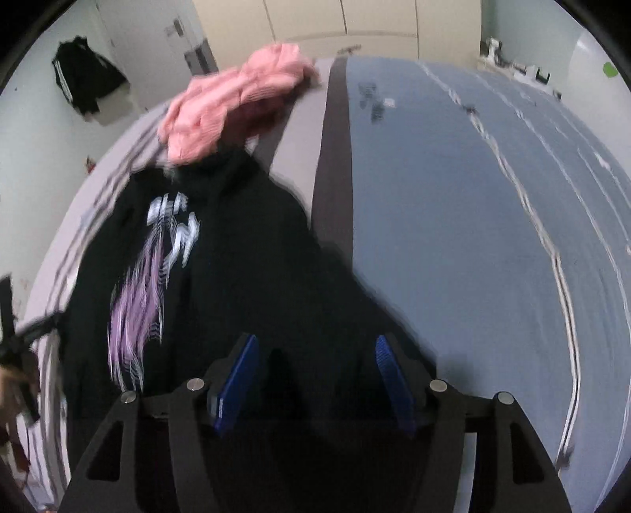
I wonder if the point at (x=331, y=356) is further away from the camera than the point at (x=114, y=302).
nope
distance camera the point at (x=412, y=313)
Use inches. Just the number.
7.0
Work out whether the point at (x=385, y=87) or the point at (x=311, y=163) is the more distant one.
point at (x=385, y=87)
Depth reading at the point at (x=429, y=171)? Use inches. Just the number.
9.9
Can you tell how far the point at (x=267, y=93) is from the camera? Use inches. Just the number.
13.5
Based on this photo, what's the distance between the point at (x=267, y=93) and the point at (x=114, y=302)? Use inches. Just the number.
16.2
